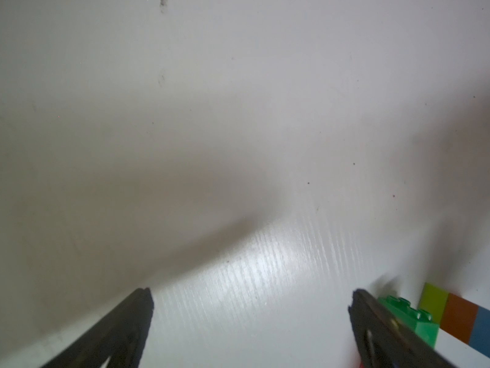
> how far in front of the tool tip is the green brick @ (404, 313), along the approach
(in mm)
38
